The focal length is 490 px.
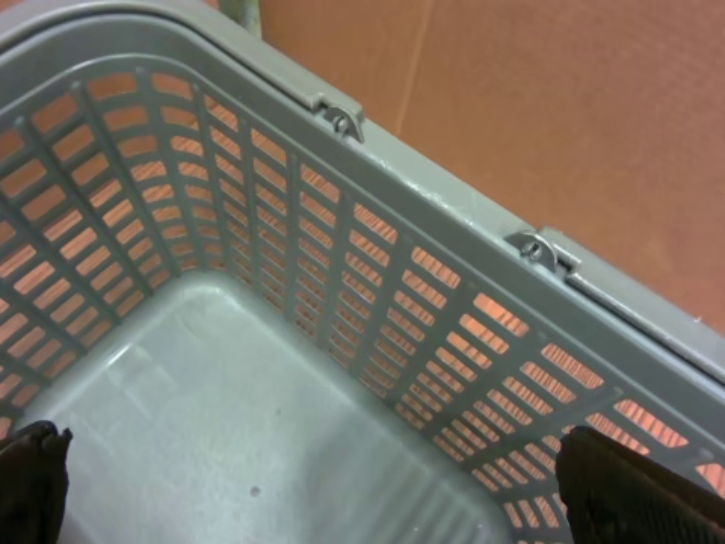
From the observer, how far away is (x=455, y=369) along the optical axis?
286 millimetres

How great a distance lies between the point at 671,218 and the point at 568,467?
1.082 feet

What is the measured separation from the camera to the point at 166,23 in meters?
0.237

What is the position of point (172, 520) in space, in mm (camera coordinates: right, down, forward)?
(-139, 183, 348)

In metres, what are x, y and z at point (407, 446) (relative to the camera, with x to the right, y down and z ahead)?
(0.034, 0.138, 0.391)

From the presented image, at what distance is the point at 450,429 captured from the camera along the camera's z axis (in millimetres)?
348

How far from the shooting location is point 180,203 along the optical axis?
0.361 m

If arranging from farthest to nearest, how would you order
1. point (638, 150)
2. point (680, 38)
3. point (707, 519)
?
point (638, 150)
point (680, 38)
point (707, 519)

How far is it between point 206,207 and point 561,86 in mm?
271

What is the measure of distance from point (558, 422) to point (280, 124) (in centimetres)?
20.4

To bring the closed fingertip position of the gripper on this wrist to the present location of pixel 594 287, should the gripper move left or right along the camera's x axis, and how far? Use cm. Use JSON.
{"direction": "right", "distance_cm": 9.3}

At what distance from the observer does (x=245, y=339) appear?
0.420m

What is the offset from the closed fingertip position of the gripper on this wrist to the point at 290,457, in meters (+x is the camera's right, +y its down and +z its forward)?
(-0.049, 0.110, 0.286)

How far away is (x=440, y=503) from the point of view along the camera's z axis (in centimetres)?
37.7

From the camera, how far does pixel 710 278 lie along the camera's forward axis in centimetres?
37.3

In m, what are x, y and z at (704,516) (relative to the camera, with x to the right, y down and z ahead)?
(0.045, 0.032, 0.068)

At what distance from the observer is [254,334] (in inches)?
16.64

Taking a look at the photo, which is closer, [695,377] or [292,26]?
[695,377]

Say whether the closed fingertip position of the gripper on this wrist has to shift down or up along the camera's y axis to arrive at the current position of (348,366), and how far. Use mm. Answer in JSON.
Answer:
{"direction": "down", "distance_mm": 41}

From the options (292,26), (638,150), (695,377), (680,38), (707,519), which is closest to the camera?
(707,519)

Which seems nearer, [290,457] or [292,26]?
[290,457]

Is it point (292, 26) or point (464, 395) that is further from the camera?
point (292, 26)

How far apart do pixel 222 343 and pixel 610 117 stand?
1.121ft

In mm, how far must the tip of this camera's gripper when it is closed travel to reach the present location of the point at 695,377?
154

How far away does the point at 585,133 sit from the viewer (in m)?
0.364

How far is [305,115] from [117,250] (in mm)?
205

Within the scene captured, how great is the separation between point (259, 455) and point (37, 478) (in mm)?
321
